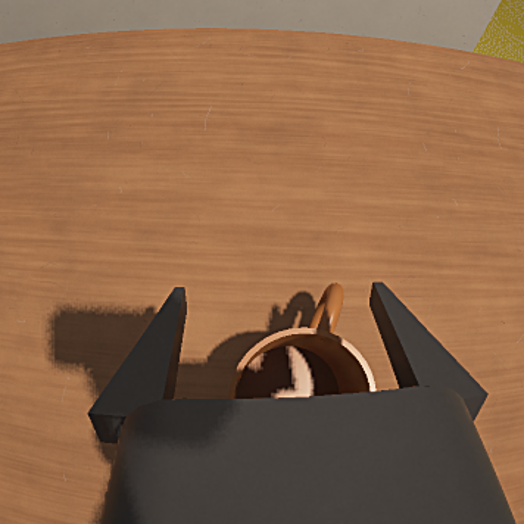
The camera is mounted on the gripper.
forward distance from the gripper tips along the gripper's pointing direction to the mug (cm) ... 6.2
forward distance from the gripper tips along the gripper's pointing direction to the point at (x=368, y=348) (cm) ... 7.1
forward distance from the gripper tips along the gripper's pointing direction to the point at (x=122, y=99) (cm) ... 24.0
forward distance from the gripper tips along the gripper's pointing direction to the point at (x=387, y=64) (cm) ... 27.5
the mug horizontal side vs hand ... right
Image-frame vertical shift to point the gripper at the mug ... down
